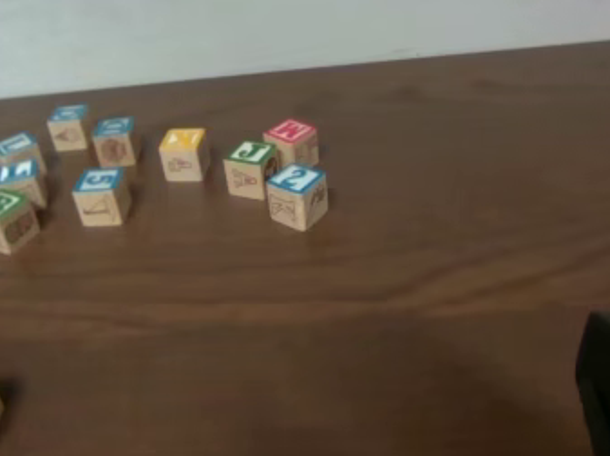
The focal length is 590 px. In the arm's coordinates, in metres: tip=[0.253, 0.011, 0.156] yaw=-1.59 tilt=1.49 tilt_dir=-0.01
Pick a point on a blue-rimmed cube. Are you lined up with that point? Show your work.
Blue-rimmed cube: at (100, 187)
Spot straight below the gripper: below the picture
Offset right in the picture: about -0.129 m
Offset up in the picture: about 0.277 m
Picture right, in the arm's axes = (cos(yaw), sin(yaw)) = (cos(-1.59), sin(-1.59)) = (-0.019, -1.000)
Picture up, in the arm's axes = (-sin(yaw), cos(yaw)) = (1.000, -0.019)
Move = offset right * picture right + offset up * picture up = -0.129 * (-0.019, -1.000) + 0.277 * (1.000, -0.019) = (0.279, 0.124) m
Target = tip + move = (0.253, 0.011) + (0.279, 0.124) = (0.532, 0.135) m
Distance to move = sqrt(0.279^2 + 0.124^2) = 0.305 m
Lined up (within 0.02 m)? 0.305 >= 0.02, so no
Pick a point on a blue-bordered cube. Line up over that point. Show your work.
Blue-bordered cube: at (67, 122)
Spot straight below the gripper: below the picture
Offset right in the picture: about -0.187 m
Offset up in the picture: about 0.389 m
Picture right, in the arm's axes = (cos(yaw), sin(yaw)) = (cos(-1.59), sin(-1.59)) = (-0.019, -1.000)
Picture up, in the arm's axes = (-sin(yaw), cos(yaw)) = (1.000, -0.019)
Move = offset right * picture right + offset up * picture up = -0.187 * (-0.019, -1.000) + 0.389 * (1.000, -0.019) = (0.393, 0.180) m
Target = tip + move = (0.253, 0.011) + (0.393, 0.180) = (0.646, 0.191) m
Distance to move = sqrt(0.393^2 + 0.180^2) = 0.432 m
Lined up before the move (within 0.02 m)? 0.432 >= 0.02, so no
